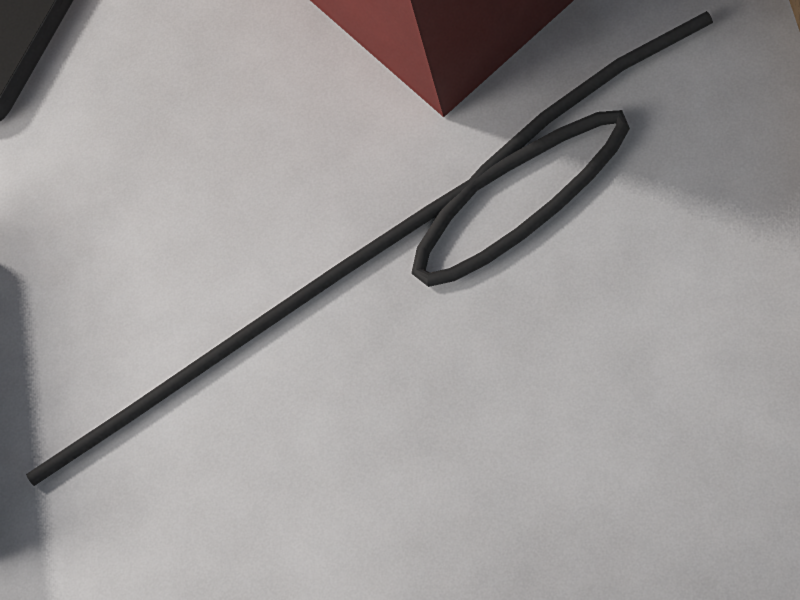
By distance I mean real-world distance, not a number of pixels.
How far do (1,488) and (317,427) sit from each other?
100 mm

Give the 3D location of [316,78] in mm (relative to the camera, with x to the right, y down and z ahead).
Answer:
(-28, -74, 521)

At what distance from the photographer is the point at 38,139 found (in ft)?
1.740

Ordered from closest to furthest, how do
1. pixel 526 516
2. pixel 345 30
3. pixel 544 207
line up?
pixel 526 516
pixel 544 207
pixel 345 30

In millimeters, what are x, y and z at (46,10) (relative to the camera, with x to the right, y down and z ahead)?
(-122, -100, 540)

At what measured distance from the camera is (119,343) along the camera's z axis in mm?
495

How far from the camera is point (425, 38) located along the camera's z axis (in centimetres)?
46.5

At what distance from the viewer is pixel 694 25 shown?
501mm

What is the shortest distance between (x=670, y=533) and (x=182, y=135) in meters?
0.207

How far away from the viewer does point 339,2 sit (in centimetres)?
50.5

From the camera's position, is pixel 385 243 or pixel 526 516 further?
pixel 385 243

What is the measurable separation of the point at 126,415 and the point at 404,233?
0.103 metres

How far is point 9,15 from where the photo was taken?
54.2cm

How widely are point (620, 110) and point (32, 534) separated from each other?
224mm

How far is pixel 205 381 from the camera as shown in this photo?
1.592ft

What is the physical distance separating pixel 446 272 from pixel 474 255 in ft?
0.034

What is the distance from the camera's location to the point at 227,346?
0.484 metres

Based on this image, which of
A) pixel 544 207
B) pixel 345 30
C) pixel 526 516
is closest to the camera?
pixel 526 516

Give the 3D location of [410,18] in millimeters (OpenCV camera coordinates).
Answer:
(3, -82, 457)

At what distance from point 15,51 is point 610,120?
0.204 metres

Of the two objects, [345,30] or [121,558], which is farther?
[345,30]

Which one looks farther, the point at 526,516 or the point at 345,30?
the point at 345,30

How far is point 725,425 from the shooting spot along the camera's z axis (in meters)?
0.453
